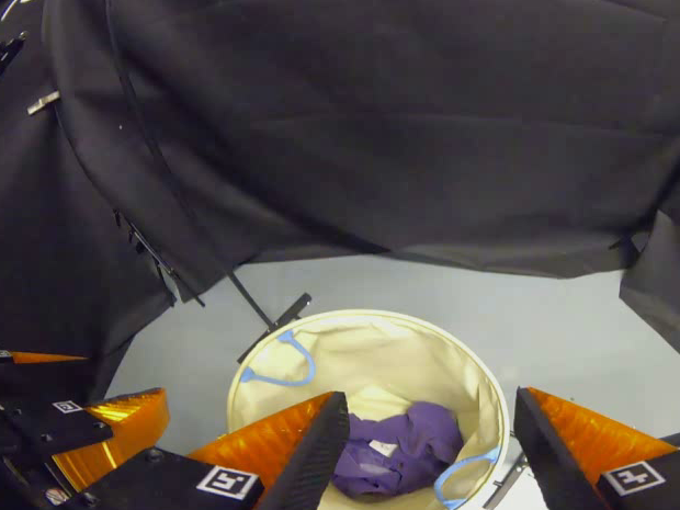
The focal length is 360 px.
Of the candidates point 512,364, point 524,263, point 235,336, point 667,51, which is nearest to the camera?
point 667,51

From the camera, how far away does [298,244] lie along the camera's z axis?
113.5cm

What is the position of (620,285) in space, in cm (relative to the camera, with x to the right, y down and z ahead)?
(89.4, 12.7, 87.2)

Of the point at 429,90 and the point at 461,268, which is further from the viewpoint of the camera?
the point at 461,268

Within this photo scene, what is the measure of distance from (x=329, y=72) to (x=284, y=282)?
80.8 centimetres

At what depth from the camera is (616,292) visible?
2.846ft

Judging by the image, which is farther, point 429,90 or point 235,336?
point 235,336

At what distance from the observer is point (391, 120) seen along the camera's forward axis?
2.298 ft

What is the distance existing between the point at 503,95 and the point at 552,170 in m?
0.264

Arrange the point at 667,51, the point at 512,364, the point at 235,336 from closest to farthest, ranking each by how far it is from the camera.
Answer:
the point at 667,51
the point at 512,364
the point at 235,336

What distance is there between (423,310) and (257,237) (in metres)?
0.597

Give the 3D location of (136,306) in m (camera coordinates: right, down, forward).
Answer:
(-0.849, 0.236, 1.253)

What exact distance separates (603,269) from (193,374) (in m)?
1.463

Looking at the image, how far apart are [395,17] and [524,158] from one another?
0.468 meters

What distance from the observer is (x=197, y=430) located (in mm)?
972

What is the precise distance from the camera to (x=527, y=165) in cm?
71.8

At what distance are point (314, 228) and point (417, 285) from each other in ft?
1.242

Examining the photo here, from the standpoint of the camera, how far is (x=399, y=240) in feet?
3.430

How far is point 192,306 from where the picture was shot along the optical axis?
1297 millimetres

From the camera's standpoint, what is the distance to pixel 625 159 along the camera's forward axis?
0.624 meters

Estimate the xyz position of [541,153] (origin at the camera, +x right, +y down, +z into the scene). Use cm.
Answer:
(45.2, -27.0, 67.9)

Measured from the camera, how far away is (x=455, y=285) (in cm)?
104.8

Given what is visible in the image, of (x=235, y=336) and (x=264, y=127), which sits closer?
(x=264, y=127)
